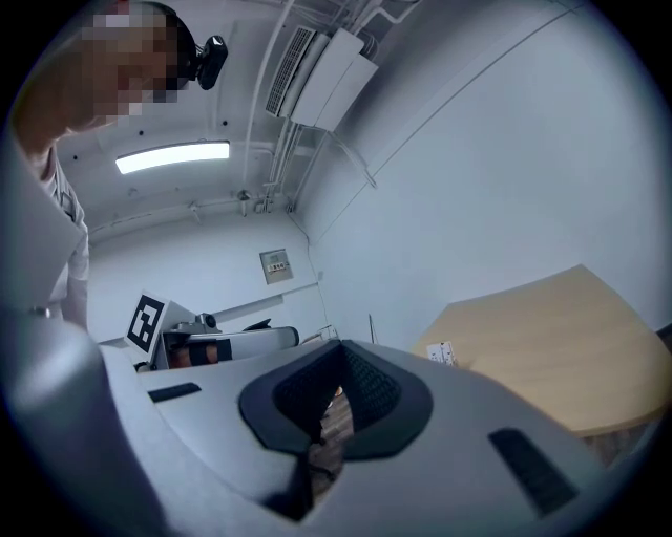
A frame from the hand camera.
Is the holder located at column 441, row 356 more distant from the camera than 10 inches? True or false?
True.
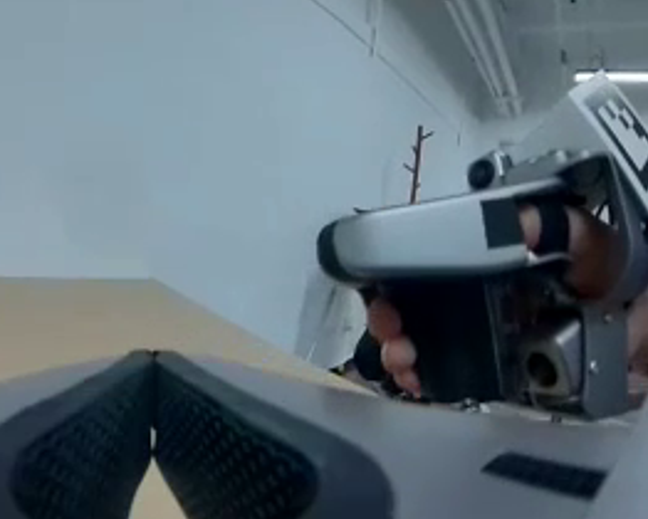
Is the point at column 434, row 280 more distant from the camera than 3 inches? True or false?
True.
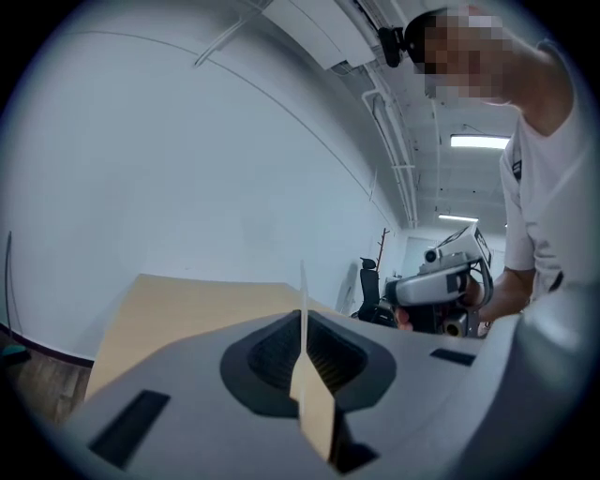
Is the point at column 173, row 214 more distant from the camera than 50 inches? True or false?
False.
